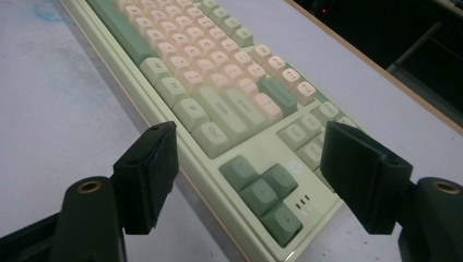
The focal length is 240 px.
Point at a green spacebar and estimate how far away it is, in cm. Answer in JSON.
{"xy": [137, 48], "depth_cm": 18.2}
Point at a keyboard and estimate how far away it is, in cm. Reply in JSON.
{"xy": [204, 79], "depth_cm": 19.0}
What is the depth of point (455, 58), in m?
1.227
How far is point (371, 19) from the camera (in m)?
1.504
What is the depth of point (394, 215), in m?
0.070
